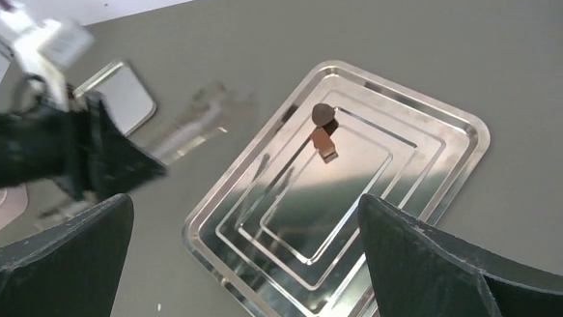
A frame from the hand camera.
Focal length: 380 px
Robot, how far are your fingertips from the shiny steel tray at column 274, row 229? About 34.4 centimetres
